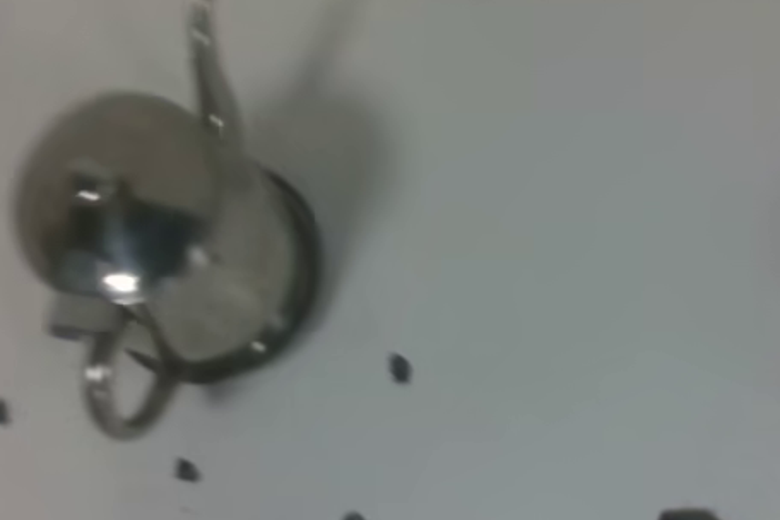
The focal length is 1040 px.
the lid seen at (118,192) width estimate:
66 millimetres
